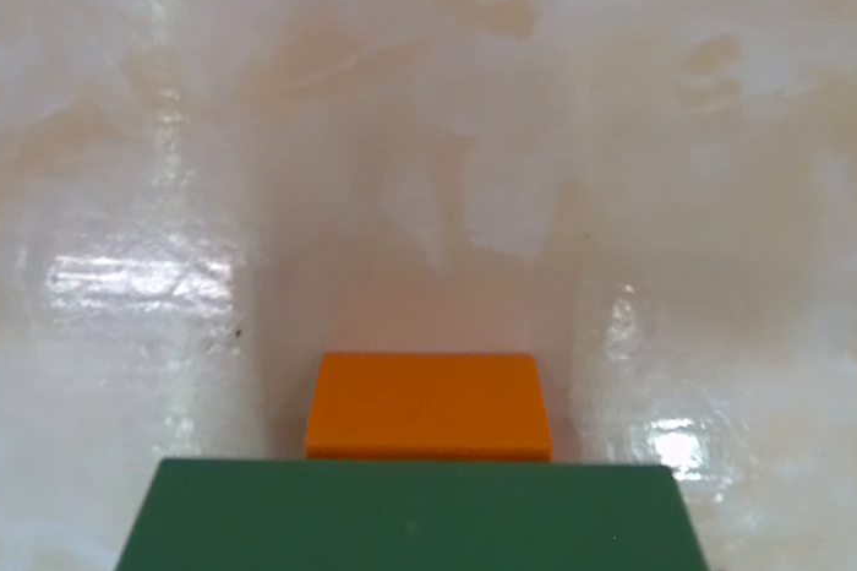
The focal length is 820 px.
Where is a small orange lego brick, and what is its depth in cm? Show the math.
Position in the image: (457, 409)
Edges: (311, 406), (544, 408)
Size in the image = √((544 - 311)² + (408 - 406)²) = 233 px
True size ≈ 3.2 cm
Depth = focal length · true size / size in the image = 820 · 3.2 / 233 = 11.3 cm
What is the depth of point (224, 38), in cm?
10.8
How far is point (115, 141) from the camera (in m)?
0.113
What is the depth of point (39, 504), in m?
0.133
